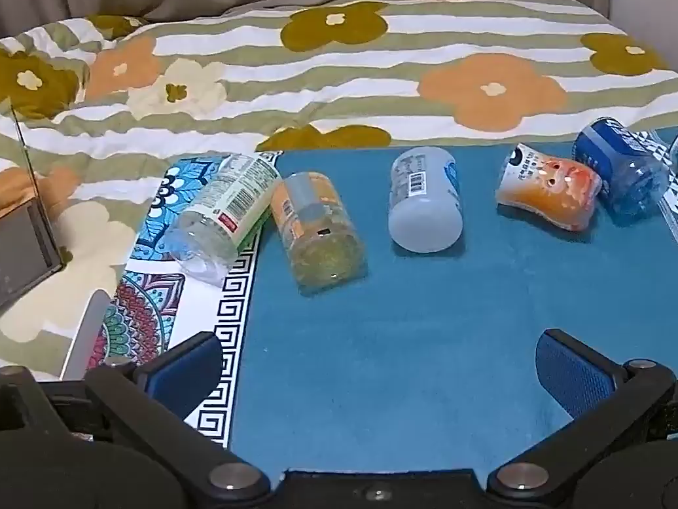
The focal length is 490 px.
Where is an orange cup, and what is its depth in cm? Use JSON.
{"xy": [550, 190], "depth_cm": 39.0}
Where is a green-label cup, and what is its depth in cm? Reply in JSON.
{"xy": [222, 209], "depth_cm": 37.8}
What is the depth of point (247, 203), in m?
0.395
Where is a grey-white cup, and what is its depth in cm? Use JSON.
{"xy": [425, 200], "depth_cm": 37.5}
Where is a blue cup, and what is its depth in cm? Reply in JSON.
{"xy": [622, 167], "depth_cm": 39.6}
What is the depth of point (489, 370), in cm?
33.3
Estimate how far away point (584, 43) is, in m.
1.054
